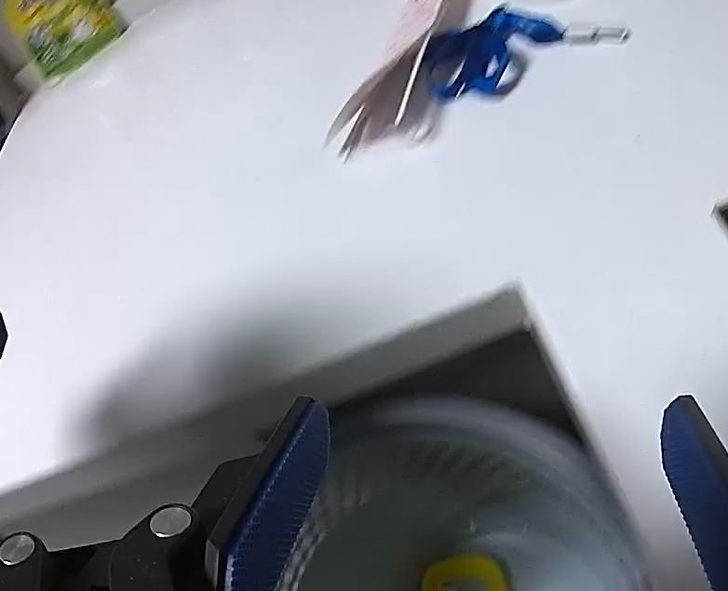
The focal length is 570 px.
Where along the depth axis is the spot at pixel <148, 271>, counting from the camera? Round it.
34 cm
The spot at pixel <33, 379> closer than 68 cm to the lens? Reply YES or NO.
YES
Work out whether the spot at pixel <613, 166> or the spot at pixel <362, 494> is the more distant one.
The spot at pixel <362, 494>
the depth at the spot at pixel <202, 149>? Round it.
39 cm
